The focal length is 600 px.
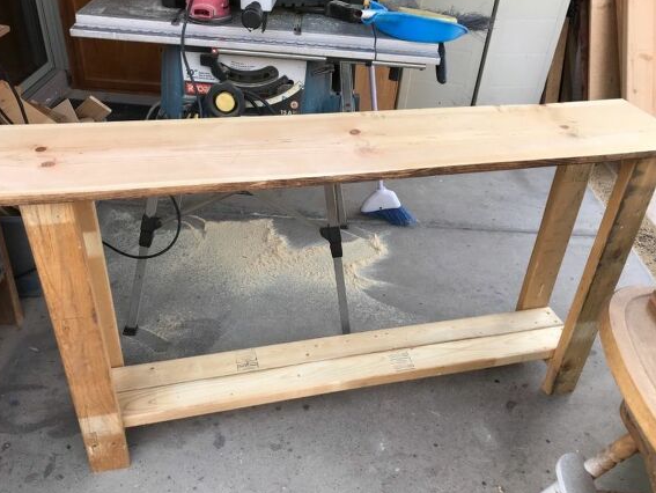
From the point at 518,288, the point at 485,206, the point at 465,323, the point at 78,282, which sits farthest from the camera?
the point at 485,206

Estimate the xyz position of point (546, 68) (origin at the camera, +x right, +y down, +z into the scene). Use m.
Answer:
(1.19, -0.97, 3.30)

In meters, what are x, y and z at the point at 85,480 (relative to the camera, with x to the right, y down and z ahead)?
(-0.61, 0.59, 1.50)

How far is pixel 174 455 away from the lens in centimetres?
157

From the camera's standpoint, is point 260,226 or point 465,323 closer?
point 465,323

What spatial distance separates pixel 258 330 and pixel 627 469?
1152 mm

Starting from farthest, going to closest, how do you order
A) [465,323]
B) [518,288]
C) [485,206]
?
[485,206] > [518,288] > [465,323]

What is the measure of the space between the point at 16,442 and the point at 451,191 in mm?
2044

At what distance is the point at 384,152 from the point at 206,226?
1371 millimetres

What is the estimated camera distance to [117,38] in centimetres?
157

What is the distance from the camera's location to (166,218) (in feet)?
5.95

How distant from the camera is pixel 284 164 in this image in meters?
1.16

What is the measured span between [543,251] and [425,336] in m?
0.42

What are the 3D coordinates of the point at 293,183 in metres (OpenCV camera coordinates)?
(-0.06, -0.12, 1.12)

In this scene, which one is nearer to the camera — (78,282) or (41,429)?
(78,282)

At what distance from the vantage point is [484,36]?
3119mm

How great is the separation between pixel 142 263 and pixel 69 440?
54 centimetres

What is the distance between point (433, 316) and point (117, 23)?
133 cm

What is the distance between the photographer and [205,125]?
4.21 ft

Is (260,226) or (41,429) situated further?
(260,226)

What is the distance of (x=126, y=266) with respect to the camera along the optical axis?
2196mm

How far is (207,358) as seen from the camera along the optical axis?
5.33 ft

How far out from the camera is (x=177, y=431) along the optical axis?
1.63m
